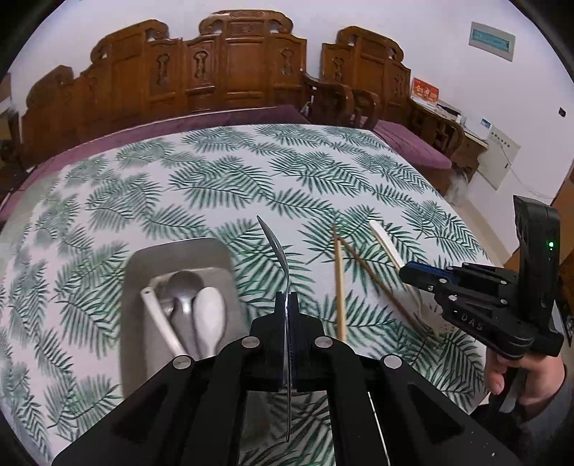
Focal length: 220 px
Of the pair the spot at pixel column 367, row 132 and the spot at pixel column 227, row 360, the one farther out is the spot at pixel column 367, row 132.
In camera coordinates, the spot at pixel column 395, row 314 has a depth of 0.247 m.
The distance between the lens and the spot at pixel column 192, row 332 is 0.207 m.
